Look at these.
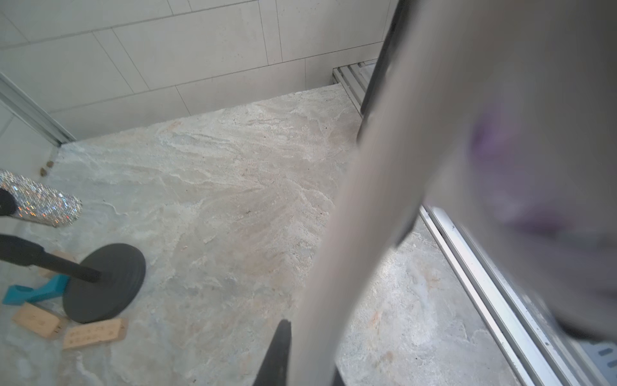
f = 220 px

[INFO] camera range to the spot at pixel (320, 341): 0.19 m.
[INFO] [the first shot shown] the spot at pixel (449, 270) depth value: 0.33 m.
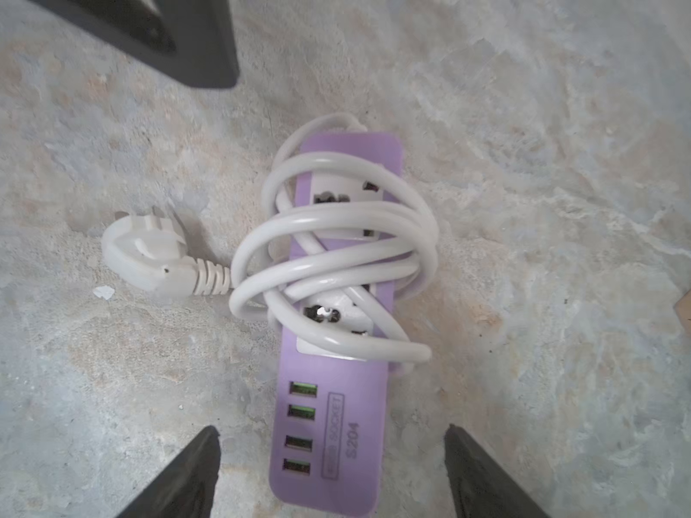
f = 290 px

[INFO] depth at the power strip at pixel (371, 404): 0.10 m.
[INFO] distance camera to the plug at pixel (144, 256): 0.13 m.
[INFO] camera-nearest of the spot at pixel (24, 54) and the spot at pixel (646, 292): The spot at pixel (24, 54).
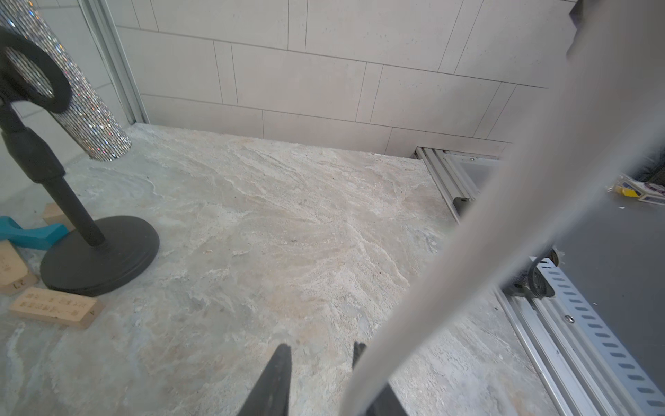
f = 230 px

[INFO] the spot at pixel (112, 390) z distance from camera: 0.20 m.
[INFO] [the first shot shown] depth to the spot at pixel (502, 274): 0.31 m.
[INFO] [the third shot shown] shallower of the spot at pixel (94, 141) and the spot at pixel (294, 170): The spot at pixel (94, 141).
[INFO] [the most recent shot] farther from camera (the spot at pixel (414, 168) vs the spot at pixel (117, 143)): The spot at pixel (414, 168).
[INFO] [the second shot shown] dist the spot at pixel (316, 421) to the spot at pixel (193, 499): 0.04 m.
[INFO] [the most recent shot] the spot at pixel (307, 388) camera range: 0.22 m.
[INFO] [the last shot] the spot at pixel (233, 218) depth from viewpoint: 0.37 m.
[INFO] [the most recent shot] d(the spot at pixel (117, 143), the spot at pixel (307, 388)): 0.29 m.
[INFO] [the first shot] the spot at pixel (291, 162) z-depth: 0.45 m.
